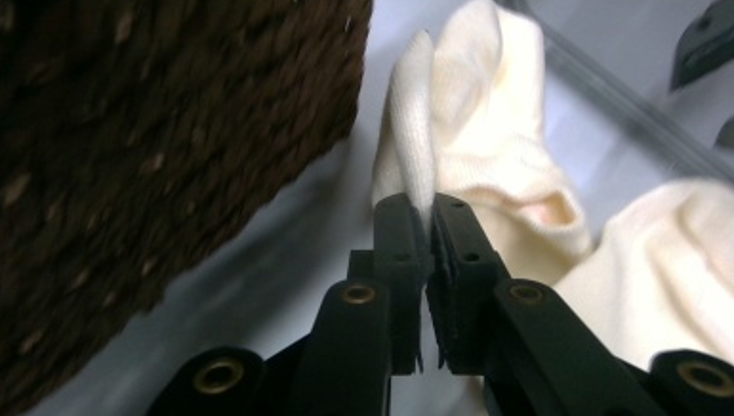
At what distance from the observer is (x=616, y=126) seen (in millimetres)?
154

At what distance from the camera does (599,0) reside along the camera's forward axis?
0.173 metres

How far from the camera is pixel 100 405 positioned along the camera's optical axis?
0.111 m

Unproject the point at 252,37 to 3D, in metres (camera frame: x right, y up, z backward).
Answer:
(-0.020, 0.030, -0.072)

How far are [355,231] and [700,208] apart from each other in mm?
106

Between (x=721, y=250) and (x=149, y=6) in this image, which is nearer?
(x=149, y=6)

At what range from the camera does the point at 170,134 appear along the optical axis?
0.247 feet

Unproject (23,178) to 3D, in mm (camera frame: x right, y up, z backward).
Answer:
(-48, 4, -59)

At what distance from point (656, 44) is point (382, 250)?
0.168m

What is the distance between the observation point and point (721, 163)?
14.9 centimetres

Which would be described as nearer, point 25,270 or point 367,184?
point 25,270

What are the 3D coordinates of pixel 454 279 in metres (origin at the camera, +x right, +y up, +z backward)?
(0.016, -0.013, -0.075)

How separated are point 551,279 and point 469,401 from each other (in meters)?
0.042

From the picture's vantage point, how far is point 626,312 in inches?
4.48

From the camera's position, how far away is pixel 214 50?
0.222 feet

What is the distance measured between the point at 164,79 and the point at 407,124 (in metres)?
0.051

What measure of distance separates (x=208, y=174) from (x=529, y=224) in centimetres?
7.9

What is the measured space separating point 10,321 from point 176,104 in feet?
0.184

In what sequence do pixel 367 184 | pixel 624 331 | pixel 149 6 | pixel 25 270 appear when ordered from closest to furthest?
pixel 149 6, pixel 25 270, pixel 624 331, pixel 367 184

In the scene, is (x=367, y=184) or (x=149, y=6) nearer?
(x=149, y=6)

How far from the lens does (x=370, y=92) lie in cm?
14.9

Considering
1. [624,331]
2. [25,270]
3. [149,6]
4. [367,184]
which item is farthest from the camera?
[367,184]

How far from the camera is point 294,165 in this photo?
0.405 feet
